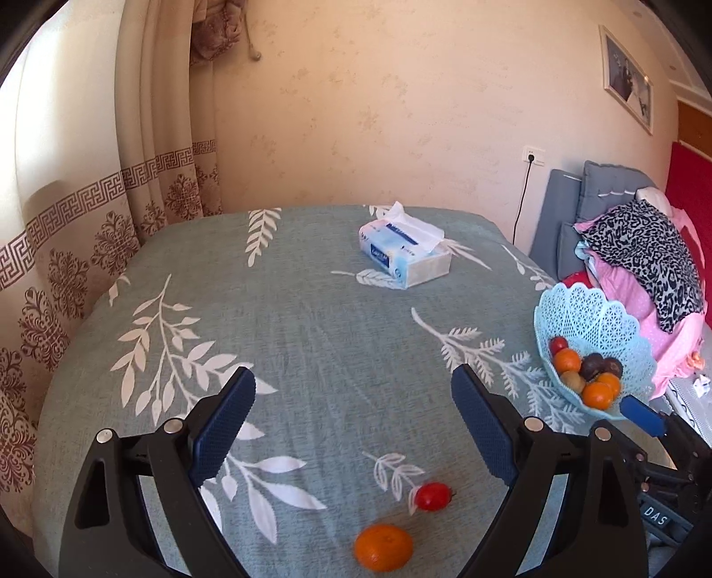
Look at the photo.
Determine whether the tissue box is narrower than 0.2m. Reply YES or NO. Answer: YES.
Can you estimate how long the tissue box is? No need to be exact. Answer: 0.14m.
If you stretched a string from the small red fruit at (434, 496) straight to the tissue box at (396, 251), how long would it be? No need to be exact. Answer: 0.30m.
